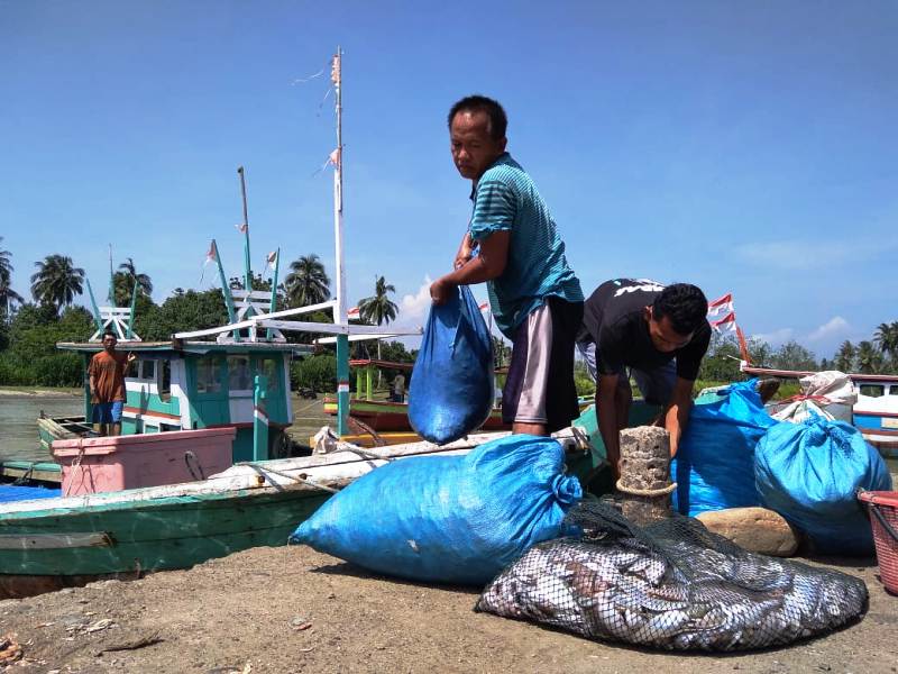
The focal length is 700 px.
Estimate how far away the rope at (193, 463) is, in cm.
585.9
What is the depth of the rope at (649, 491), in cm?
313.7
